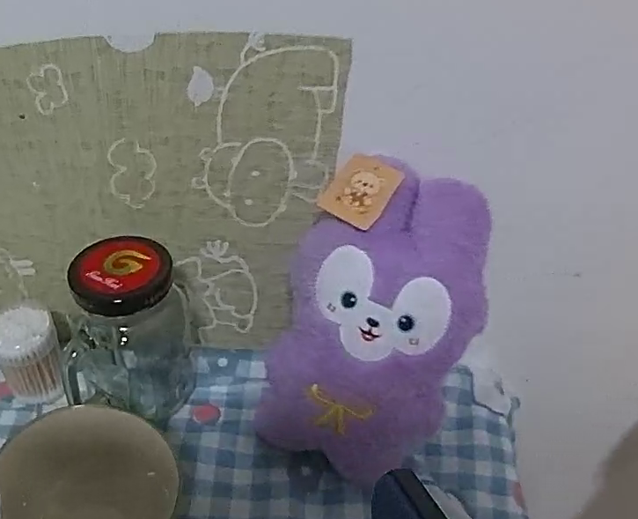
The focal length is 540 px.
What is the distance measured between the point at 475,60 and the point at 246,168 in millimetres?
178

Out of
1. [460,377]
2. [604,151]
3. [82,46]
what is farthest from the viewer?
[460,377]

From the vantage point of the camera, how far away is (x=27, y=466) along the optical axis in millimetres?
300

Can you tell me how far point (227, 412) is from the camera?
0.42 metres

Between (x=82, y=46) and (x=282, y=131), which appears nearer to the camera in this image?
(x=82, y=46)

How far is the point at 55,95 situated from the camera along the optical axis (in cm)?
32.9

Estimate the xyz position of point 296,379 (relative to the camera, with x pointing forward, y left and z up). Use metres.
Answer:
(0.368, 0.015, -0.082)

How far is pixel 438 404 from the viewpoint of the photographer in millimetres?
371

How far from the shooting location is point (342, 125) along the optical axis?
36.3 cm

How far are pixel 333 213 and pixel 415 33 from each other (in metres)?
0.13

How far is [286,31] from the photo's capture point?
322 millimetres

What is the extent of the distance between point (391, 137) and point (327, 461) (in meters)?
0.24

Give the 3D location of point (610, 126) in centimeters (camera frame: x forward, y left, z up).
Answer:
(36.5, -22.8, 10.5)

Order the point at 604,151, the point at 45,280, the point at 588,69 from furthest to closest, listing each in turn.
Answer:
the point at 45,280 > the point at 604,151 > the point at 588,69

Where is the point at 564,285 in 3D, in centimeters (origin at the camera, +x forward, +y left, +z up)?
(45.3, -22.3, -1.7)

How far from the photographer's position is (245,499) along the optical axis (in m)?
0.36

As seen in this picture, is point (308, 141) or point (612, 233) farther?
point (612, 233)

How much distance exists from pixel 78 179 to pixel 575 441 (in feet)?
2.01

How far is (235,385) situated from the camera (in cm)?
44.6

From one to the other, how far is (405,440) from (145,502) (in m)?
0.18

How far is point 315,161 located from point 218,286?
13.4 cm

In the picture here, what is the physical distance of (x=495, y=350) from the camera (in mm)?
494
